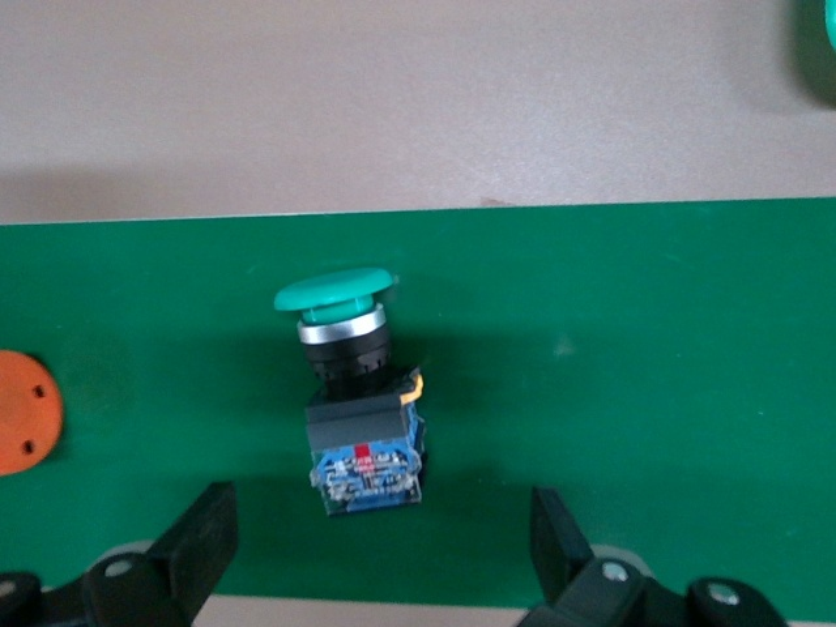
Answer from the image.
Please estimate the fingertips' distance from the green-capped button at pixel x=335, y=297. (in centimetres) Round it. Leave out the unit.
7
